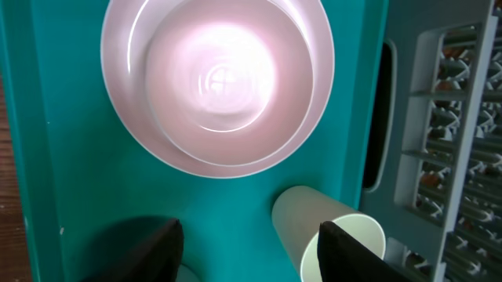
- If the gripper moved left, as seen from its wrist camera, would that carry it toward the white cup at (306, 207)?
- no
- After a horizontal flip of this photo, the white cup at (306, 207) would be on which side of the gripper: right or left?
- left
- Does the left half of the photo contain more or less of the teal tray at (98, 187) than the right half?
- more
